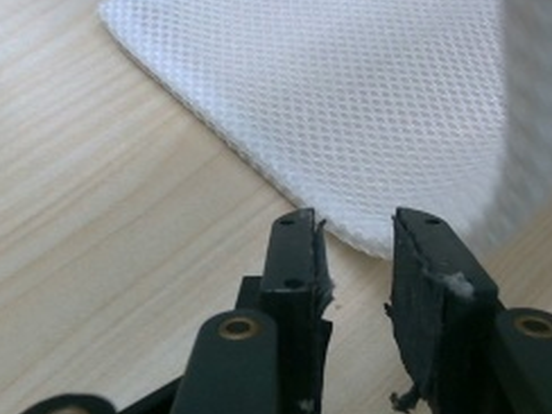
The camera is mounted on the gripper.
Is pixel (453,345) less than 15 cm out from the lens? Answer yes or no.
Yes
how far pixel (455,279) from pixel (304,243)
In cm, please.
Roughly 2.7 cm
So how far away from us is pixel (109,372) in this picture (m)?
Roughly 0.138 m
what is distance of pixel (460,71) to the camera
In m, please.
Roughly 0.179 m
